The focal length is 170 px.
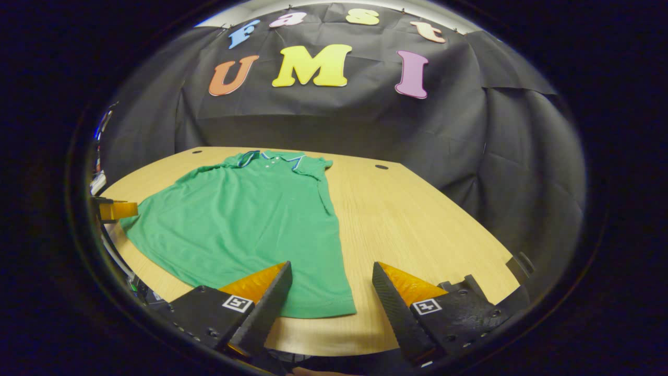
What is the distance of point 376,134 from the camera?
2.263ft

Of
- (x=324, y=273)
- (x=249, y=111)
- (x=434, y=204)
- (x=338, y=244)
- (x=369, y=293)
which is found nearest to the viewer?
(x=369, y=293)

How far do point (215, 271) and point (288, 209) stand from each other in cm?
17.0

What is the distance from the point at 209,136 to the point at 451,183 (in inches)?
51.15

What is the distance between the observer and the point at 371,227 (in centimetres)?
26.1

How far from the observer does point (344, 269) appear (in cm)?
17.6

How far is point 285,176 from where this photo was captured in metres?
0.41

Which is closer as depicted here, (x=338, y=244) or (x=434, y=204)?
(x=338, y=244)

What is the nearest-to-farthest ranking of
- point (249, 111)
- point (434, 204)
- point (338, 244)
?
1. point (338, 244)
2. point (434, 204)
3. point (249, 111)

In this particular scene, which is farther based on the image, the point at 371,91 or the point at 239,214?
the point at 371,91

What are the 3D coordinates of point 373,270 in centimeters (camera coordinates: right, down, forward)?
(3.8, 8.7, 14.6)

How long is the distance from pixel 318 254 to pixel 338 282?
0.05m

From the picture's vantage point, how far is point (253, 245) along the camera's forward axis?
0.612ft

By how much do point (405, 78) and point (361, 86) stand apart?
21.1 cm

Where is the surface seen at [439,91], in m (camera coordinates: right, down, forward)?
(0.493, -0.549, 0.527)

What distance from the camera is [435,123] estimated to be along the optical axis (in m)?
0.61

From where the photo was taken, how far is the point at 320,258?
188 mm

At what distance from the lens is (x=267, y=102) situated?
622mm

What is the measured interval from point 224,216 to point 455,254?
37.5cm

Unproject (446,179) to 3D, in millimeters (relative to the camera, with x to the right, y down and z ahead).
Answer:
(536, -77, 679)

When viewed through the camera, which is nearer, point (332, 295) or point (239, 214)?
point (332, 295)

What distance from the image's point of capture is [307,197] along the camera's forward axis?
323 millimetres

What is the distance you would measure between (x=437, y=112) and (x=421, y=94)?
12.3 cm
